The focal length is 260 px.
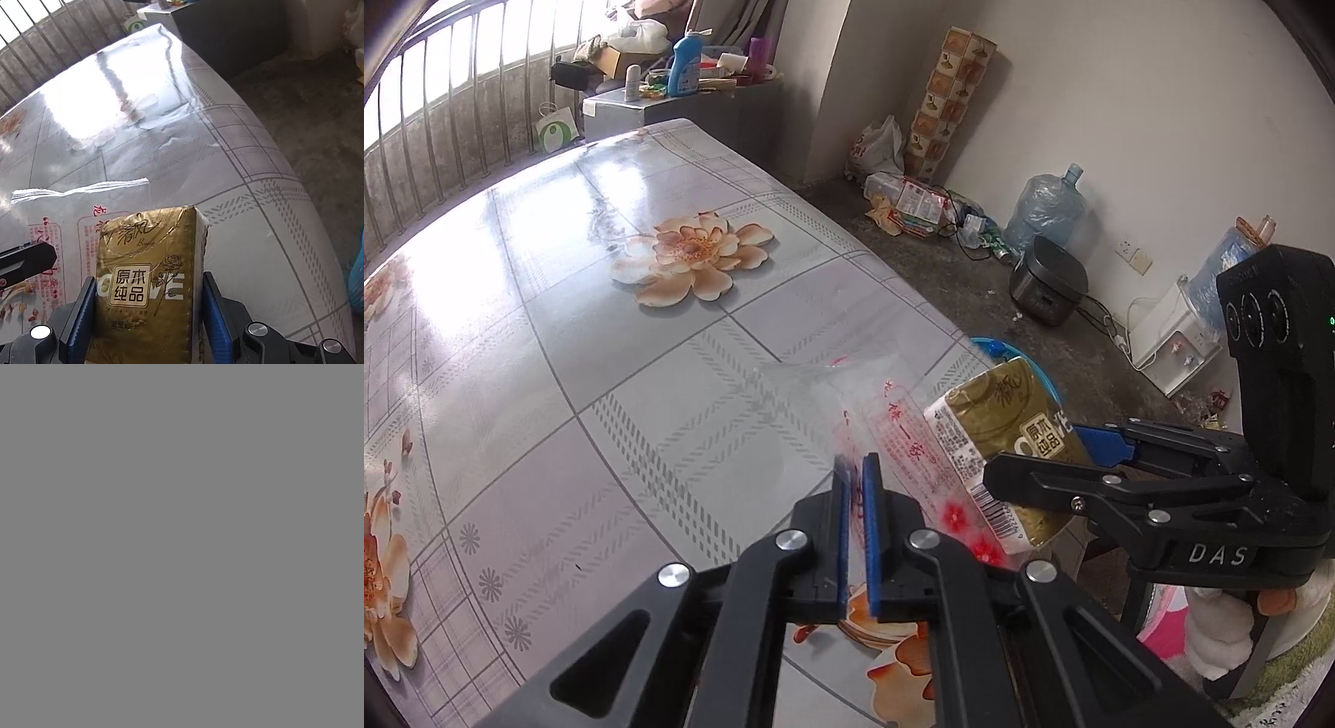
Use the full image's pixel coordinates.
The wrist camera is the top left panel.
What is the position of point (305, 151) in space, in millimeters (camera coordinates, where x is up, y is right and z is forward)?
(108, 395, 755)

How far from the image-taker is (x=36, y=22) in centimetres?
163.5

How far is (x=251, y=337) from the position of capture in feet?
0.218

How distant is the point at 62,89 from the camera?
39.5 cm

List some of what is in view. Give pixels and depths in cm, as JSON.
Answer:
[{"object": "gold tissue pack", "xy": [149, 288], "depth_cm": 9.0}]

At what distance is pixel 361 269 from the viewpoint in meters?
0.389

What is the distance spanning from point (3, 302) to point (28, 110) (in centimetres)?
36.2

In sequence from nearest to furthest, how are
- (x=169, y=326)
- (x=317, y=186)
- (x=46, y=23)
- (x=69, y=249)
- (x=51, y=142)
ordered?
(x=169, y=326)
(x=69, y=249)
(x=51, y=142)
(x=317, y=186)
(x=46, y=23)

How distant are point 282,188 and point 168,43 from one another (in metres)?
0.308

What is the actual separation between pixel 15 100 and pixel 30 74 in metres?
0.299

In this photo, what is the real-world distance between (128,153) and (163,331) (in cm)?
17.0

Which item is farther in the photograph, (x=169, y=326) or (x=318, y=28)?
(x=318, y=28)

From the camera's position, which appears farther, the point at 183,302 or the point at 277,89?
the point at 277,89

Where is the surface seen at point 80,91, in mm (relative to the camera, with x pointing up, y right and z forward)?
(145, -151, 357)

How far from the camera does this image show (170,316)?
0.268ft

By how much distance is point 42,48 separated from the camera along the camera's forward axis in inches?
71.50

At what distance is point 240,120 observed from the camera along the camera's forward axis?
22.1cm

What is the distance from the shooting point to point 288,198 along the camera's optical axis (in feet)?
0.535
